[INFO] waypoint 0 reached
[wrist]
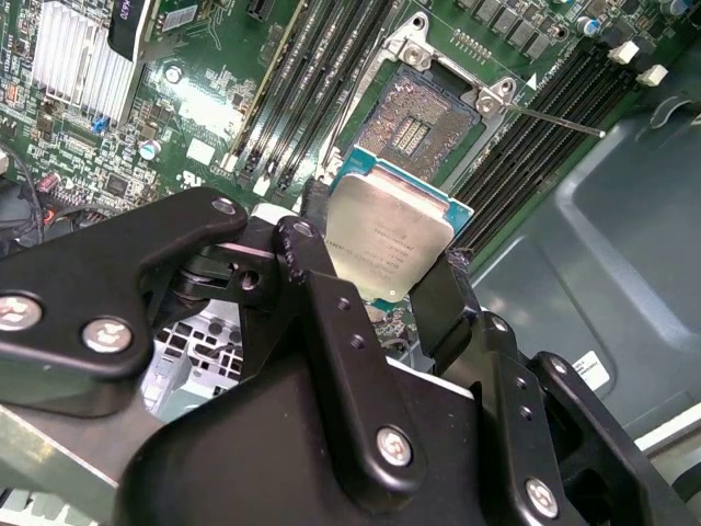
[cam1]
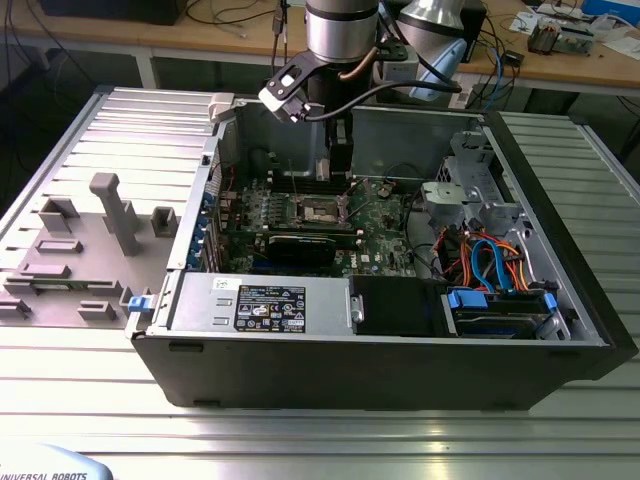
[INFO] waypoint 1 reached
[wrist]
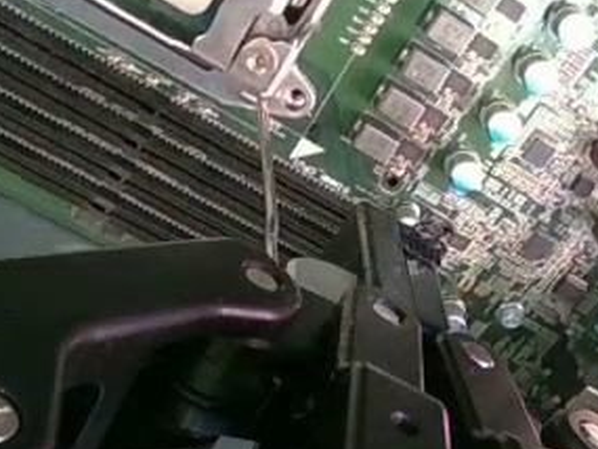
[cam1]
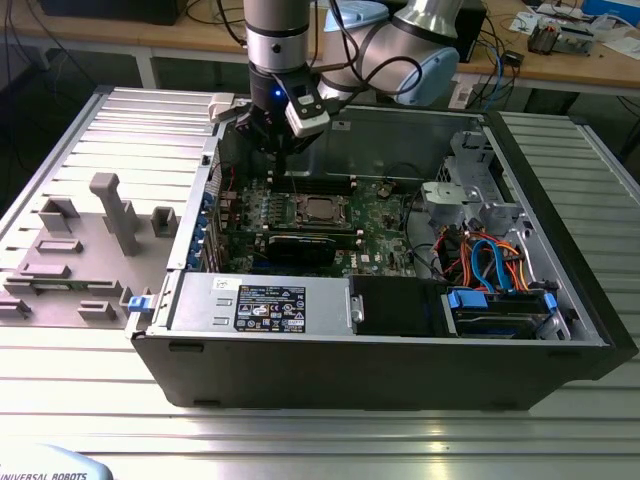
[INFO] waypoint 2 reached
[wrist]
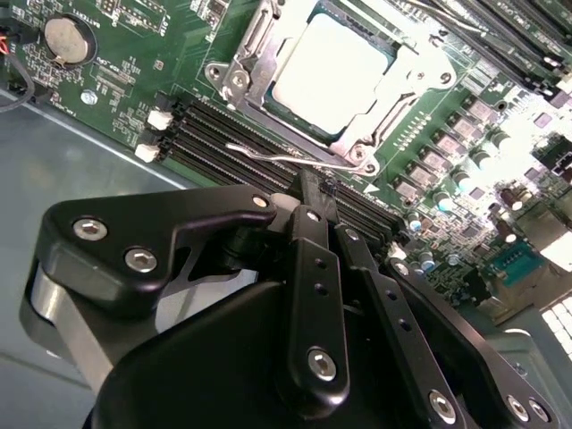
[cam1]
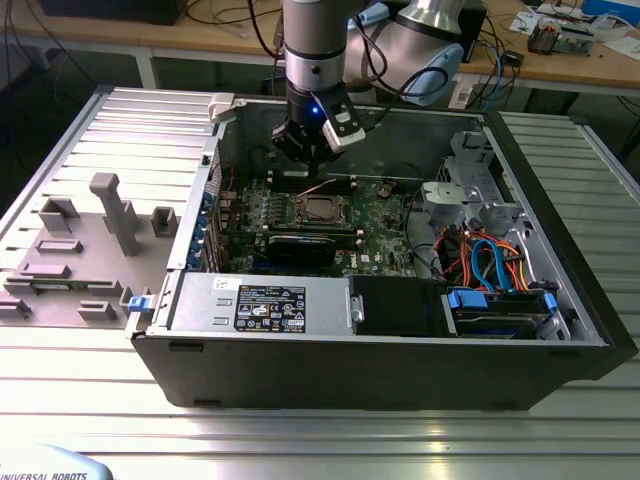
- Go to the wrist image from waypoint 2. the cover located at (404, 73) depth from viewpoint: 15.9 cm
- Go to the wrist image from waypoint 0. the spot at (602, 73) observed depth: 21.4 cm
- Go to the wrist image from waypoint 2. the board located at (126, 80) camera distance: 17.8 cm
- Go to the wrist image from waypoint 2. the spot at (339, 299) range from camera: 8.2 cm
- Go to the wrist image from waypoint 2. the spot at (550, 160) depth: 17.6 cm
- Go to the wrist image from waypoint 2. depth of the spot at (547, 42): 14.9 cm
